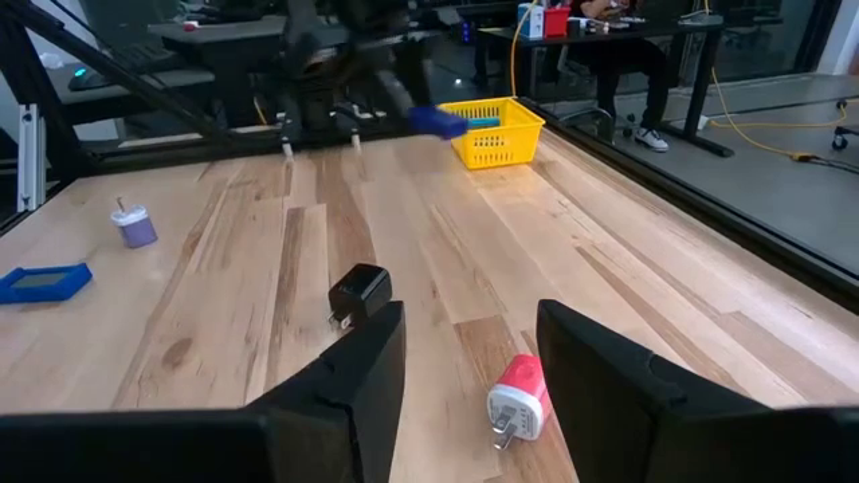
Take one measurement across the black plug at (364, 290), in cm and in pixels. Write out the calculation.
Actual size: about 5.3 cm
Edges: (335, 320), (385, 270)
Size in the image = sqrt((385 - 335)^2 + (320 - 270)^2) = 71 px
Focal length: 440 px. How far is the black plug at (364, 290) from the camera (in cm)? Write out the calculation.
Depth = focal length * actual size / size in the image = 440 * 5.3 / 71 = 32.8 cm
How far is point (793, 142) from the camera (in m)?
3.39
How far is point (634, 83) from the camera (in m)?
3.69
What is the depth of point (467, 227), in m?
0.46
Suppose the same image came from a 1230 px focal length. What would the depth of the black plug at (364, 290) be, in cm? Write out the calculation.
Depth = focal length * actual size / size in the image = 1230 * 5.3 / 71 = 91.8 cm
